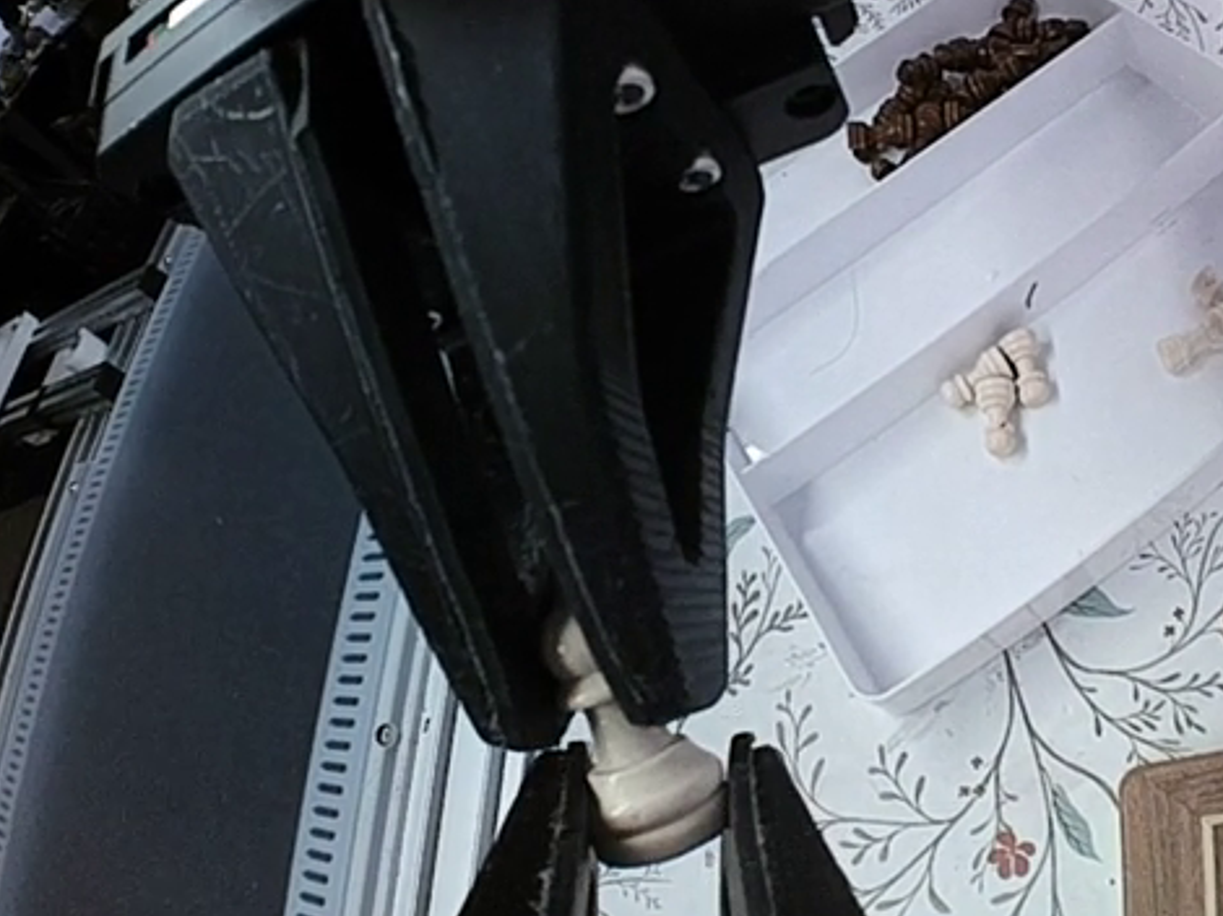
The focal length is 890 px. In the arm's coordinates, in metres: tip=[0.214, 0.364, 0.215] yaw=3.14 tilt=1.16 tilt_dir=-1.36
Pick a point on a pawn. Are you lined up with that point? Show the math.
Pawn: at (657, 784)
Spot straight below the gripper: (658, 783)
Error right in the picture ~ 0.006 m
Error up in the picture ~ -0.003 m
Picture right, in the arm's axes = (cos(yaw), sin(yaw)) = (cos(3.14), sin(3.14)) = (-1.000, 0.002)
Picture up, in the arm's axes = (-sin(yaw), cos(yaw)) = (-0.002, -1.000)
Move = error right * picture right + error up * picture up = 0.006 * (-1.000, 0.002) + (-0.003) * (-0.002, -1.000) = (-0.006, 0.003) m
Goal = tip + move = (0.214, 0.364) + (-0.006, 0.003) = (0.208, 0.367) m
Length of the move = sqrt((-0.006)**2 + 0.003**2) = 0.007 m
Lined up (within 0.02 m)? 0.007 < 0.02, so yes
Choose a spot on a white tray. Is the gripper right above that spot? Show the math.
White tray: at (1130, 121)
Spot straight below the gripper: (658, 783)
Error right in the picture ~ 0.148 m
Error up in the picture ~ 0.272 m
Picture right, in the arm's axes = (cos(yaw), sin(yaw)) = (cos(3.14), sin(3.14)) = (-1.000, 0.002)
Picture up, in the arm's axes = (-sin(yaw), cos(yaw)) = (-0.002, -1.000)
Move = error right * picture right + error up * picture up = 0.148 * (-1.000, 0.002) + 0.272 * (-0.002, -1.000) = (-0.149, -0.272) m
Goal = tip + move = (0.214, 0.364) + (-0.149, -0.272) = (0.065, 0.092) m
Length of the move = sqrt((-0.149)**2 + (-0.272)**2) = 0.310 m
Lined up (within 0.02 m)? 0.310 >= 0.02, so no
